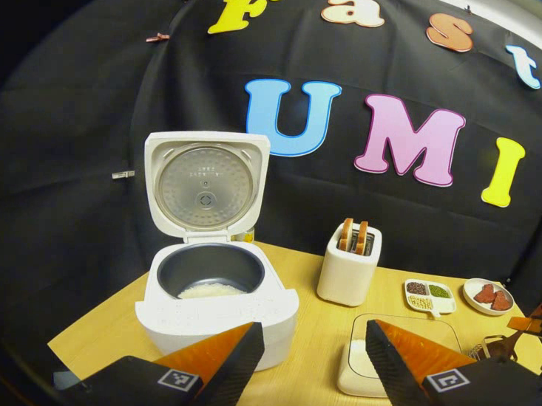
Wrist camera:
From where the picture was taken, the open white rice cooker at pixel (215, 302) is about 26.4 centimeters away.
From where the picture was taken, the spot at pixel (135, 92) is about 79.5 centimeters away.
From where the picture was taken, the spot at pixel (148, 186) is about 41.5 centimeters away.
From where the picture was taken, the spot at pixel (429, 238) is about 68.5 centimeters away.
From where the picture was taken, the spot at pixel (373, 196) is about 72.2 centimeters away.
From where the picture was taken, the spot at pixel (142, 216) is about 92.9 centimeters away.
